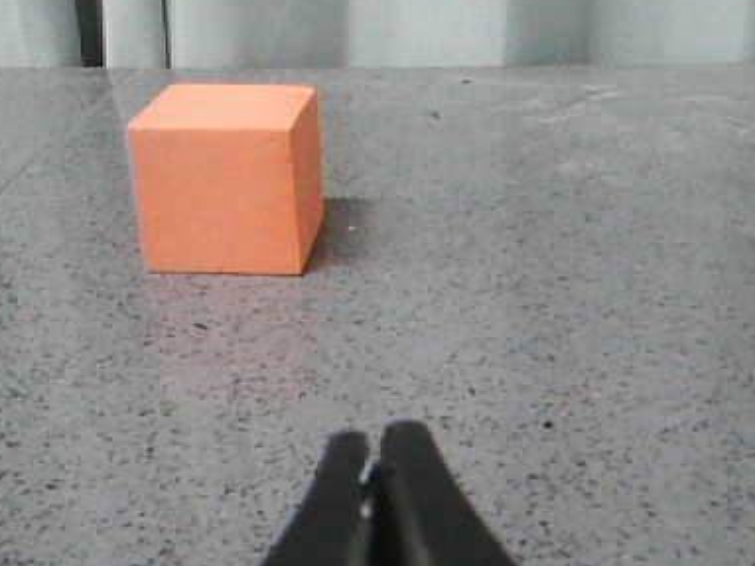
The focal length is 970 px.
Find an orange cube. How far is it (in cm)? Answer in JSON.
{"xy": [225, 154], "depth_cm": 35.4}
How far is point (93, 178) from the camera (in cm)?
47.3
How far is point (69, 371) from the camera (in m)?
0.31
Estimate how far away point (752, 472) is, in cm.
25.9
